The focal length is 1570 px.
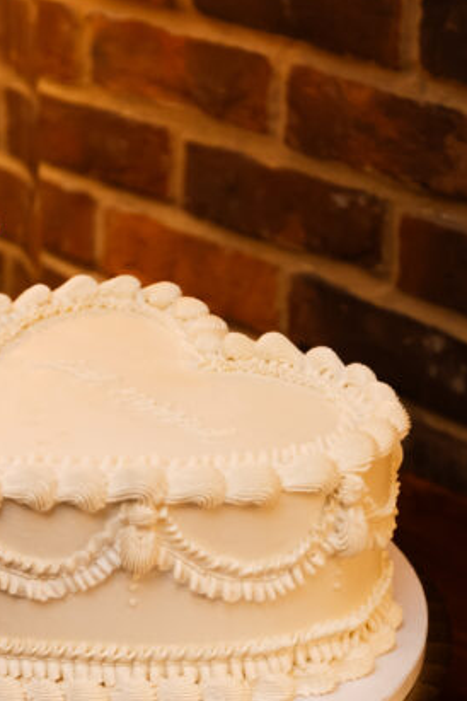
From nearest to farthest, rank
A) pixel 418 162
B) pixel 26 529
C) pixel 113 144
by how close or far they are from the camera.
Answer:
pixel 26 529 → pixel 418 162 → pixel 113 144

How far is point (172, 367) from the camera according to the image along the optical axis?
3.11 feet

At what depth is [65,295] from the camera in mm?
1023

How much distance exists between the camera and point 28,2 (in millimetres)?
1253

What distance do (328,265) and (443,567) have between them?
31 cm

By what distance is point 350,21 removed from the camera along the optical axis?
126 cm

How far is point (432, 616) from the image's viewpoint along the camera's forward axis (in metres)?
0.95

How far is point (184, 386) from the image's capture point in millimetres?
918

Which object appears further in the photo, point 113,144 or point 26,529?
point 113,144

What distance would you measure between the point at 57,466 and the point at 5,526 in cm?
4

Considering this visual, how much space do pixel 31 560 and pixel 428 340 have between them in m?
0.55

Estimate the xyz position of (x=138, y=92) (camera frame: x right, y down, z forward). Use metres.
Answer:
(-0.09, -0.23, 1.46)

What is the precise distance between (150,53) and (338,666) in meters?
0.73

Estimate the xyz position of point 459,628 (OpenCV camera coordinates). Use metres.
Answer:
(0.16, 0.19, 1.09)

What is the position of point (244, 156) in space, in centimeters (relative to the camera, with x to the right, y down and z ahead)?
(1, -17, 139)

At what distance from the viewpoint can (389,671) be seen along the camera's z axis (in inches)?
34.7

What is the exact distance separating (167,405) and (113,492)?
10cm

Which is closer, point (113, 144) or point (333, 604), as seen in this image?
point (333, 604)

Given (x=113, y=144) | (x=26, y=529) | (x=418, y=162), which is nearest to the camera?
(x=26, y=529)

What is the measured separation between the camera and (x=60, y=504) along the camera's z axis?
811 millimetres

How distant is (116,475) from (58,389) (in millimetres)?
121

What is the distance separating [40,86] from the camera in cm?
155
